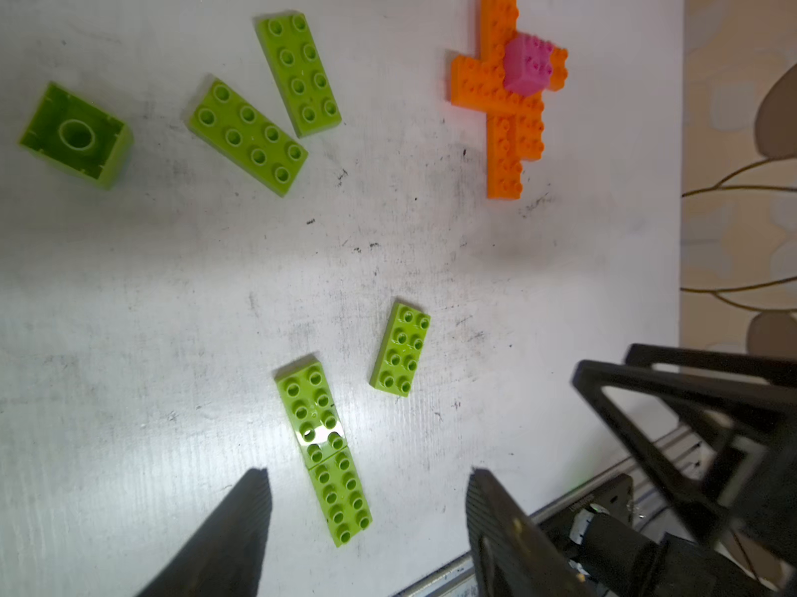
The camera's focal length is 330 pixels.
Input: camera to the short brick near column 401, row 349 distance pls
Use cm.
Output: 25.4 cm
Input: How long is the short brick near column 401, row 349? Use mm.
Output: 62 mm
